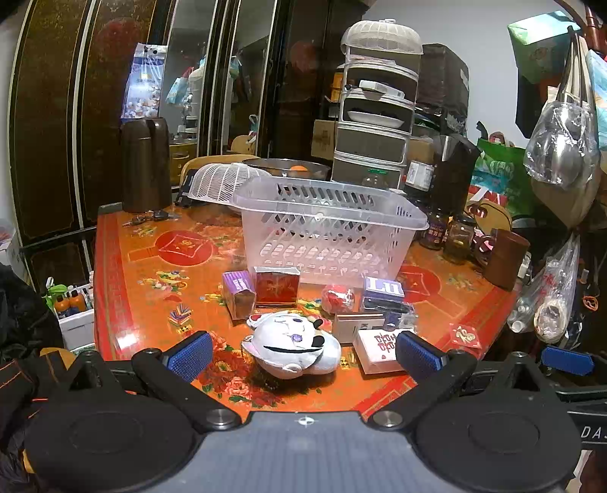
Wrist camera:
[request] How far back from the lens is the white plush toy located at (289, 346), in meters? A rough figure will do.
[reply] About 0.24 meters
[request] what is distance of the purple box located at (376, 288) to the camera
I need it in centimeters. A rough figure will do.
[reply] About 37 centimeters
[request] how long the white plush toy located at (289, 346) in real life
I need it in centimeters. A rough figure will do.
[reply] About 9 centimeters
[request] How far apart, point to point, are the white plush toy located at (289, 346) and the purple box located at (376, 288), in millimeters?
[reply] About 172 millimeters
